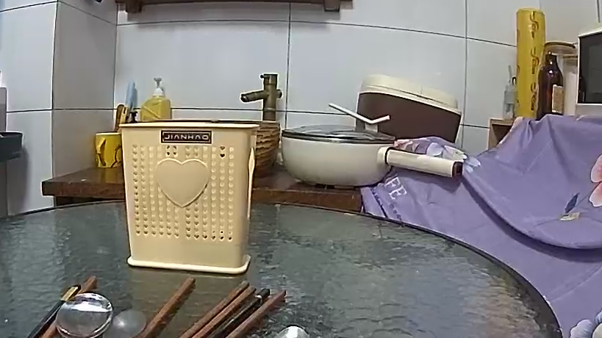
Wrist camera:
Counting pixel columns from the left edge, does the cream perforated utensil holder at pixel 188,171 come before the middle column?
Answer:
Yes.
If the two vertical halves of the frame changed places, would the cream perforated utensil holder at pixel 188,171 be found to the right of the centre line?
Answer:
Yes.
